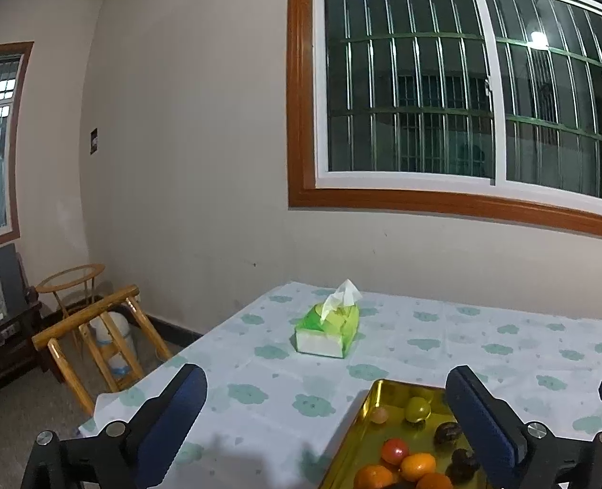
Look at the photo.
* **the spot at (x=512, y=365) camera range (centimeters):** 40
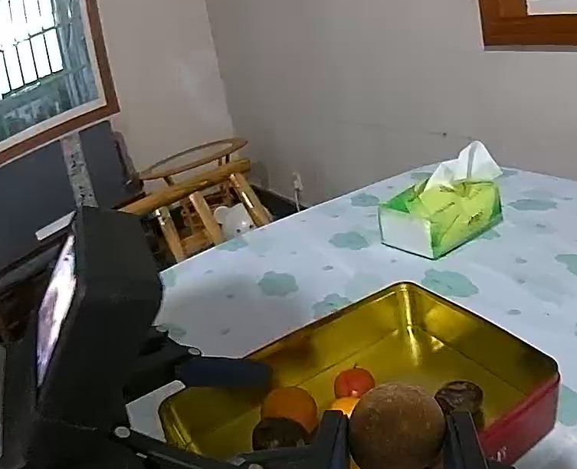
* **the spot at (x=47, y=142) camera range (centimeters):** 248
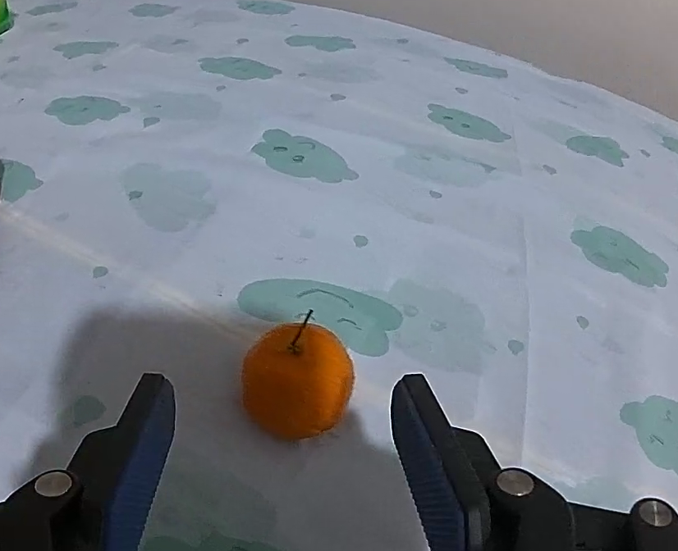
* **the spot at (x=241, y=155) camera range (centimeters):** 29
